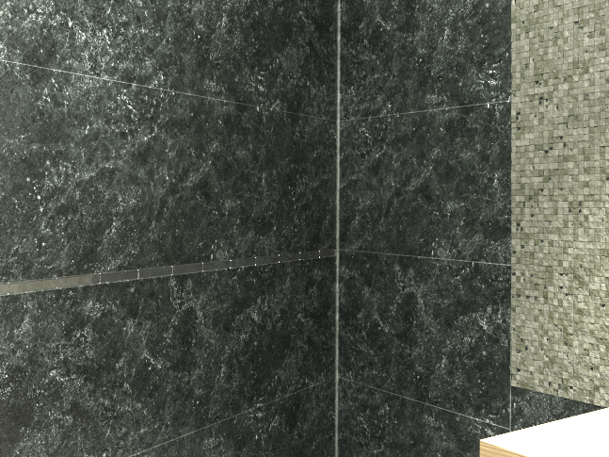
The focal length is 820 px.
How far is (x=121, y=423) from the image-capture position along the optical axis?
2.52m

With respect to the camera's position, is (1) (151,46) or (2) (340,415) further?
(2) (340,415)

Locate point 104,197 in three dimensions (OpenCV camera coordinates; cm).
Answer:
(-55, -9, 244)

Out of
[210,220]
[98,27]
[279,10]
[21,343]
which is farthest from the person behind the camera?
[279,10]

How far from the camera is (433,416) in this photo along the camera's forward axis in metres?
3.03

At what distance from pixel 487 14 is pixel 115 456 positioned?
6.00ft

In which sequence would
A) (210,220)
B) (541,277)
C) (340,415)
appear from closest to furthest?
1. (541,277)
2. (210,220)
3. (340,415)

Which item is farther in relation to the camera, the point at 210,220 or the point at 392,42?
the point at 392,42

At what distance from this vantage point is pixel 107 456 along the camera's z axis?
2.48 meters

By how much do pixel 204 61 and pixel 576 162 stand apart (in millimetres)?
1258

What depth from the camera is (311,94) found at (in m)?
3.36

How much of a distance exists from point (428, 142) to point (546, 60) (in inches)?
24.8

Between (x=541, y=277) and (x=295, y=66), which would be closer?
(x=541, y=277)

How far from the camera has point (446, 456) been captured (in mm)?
2976

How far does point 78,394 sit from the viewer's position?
2381 mm

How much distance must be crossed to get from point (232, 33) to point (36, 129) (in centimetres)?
91

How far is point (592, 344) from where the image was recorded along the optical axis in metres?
2.39

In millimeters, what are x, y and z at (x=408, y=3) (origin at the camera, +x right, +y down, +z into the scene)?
(401, -864, 3120)

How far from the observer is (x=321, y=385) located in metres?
3.48

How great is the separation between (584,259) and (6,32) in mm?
1695

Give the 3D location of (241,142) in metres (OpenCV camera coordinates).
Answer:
(-0.22, -0.30, 2.97)

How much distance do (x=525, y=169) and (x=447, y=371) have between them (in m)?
0.82

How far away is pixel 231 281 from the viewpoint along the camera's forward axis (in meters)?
2.94
